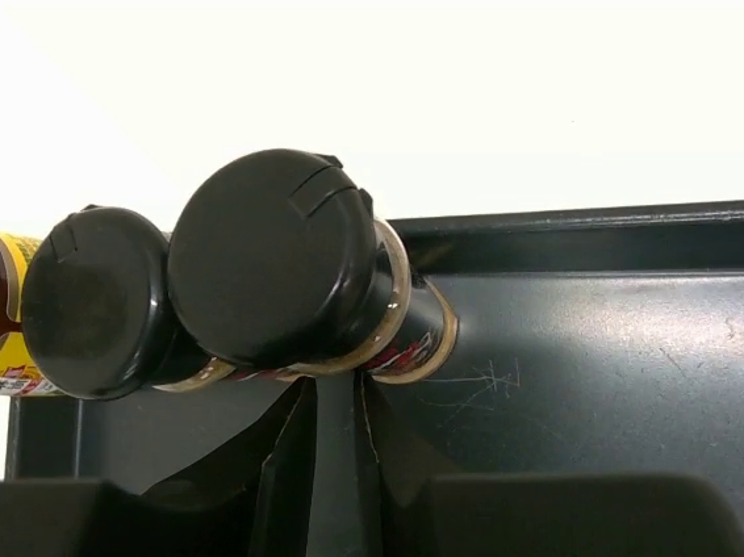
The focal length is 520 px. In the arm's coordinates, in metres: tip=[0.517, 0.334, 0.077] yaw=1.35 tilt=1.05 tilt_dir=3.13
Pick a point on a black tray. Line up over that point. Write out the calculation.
Black tray: at (610, 354)
Going straight down, the gripper lands at: (334, 386)
Offset right in the picture: about 0.078 m
Offset up in the picture: about 0.010 m
Picture right, in the arm's axes = (cos(yaw), sin(yaw)) = (cos(1.35), sin(1.35)) = (0.219, 0.976)
Picture up, in the arm's axes = (-sin(yaw), cos(yaw)) = (-0.976, 0.219)
Move = offset right * picture right + offset up * picture up = 0.078 * (0.219, 0.976) + 0.010 * (-0.976, 0.219) = (0.007, 0.078) m
Target = tip + move = (0.517, 0.334) + (0.007, 0.078) = (0.524, 0.412) m
Distance to move = sqrt(0.007^2 + 0.078^2) = 0.078 m
Lined up to begin with (within 0.02 m)? 0.078 >= 0.02, so no
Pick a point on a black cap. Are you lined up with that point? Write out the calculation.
Black cap: at (275, 272)
Going straight down, the gripper lands at: (334, 386)
Offset right in the picture: about 0.014 m, after correcting for the viewing angle (in raw pixels, the point is left of the landing spot)
Offset up in the picture: about 0.019 m
Picture right, in the arm's axes = (cos(yaw), sin(yaw)) = (cos(1.35), sin(1.35)) = (0.219, 0.976)
Picture up, in the arm's axes = (-sin(yaw), cos(yaw)) = (-0.976, 0.219)
Move = offset right * picture right + offset up * picture up = 0.014 * (0.219, 0.976) + 0.019 * (-0.976, 0.219) = (-0.015, 0.018) m
Target = tip + move = (0.517, 0.334) + (-0.015, 0.018) = (0.502, 0.352) m
Distance to move = sqrt((-0.015)^2 + 0.018^2) = 0.023 m
Lined up (within 0.02 m)? 0.023 >= 0.02, so no
